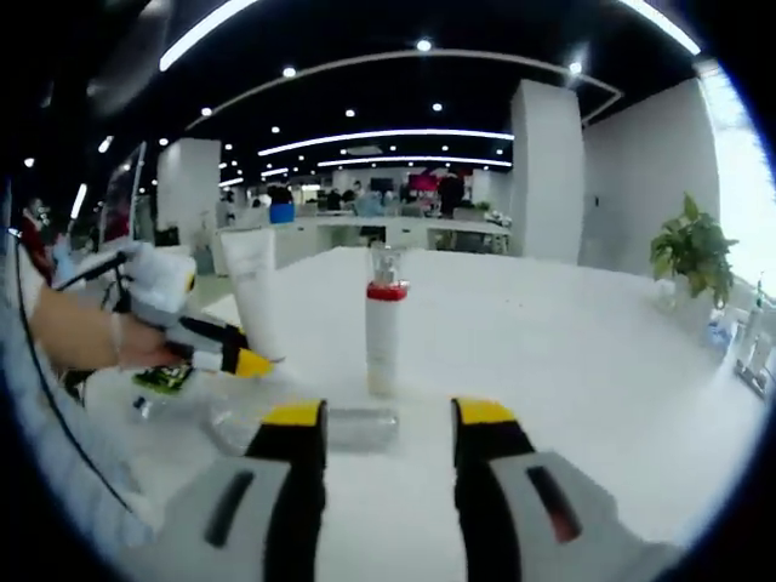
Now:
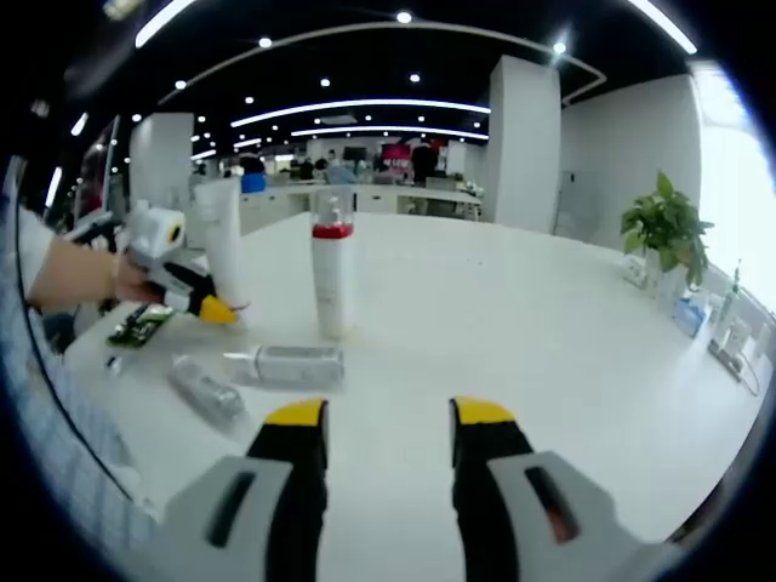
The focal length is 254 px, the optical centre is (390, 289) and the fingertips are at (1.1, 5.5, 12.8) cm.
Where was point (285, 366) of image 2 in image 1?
[340, 429]
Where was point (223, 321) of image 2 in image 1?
[259, 373]
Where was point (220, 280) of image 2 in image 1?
[255, 336]
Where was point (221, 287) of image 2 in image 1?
[257, 342]
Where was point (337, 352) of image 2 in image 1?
[392, 413]
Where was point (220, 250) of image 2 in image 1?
[255, 305]
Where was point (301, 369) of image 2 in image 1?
[356, 431]
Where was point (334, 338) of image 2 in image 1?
[382, 394]
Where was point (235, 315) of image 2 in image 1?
[271, 367]
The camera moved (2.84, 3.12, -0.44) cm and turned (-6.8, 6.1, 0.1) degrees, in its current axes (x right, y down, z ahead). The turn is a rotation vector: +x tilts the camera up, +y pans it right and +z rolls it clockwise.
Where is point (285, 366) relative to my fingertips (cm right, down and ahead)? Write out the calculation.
Match in image 1: (340, 429)
Lens distortion: too large to triangulate
Depth by eye ≈ 21.3 cm
Right of the camera ≈ -9.7 cm
Down from the camera ≈ 7.2 cm
Offset = (right, down, depth) − fingertips = (-9.7, 7.2, 21.3) − (1.1, 5.5, 12.8) = (-10.8, 1.7, 8.5) cm
Is that point where the fingertips would close? no
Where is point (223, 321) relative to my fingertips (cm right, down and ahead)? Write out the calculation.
Match in image 1: (259, 373)
Lens distortion: too large to triangulate
Depth by eye ≈ 25.6 cm
Right of the camera ≈ -20.0 cm
Down from the camera ≈ 3.9 cm
Offset = (right, down, depth) − fingertips = (-20.0, 3.9, 25.6) − (1.1, 5.5, 12.8) = (-21.1, -1.6, 12.8) cm
Is that point where the fingertips would close? no
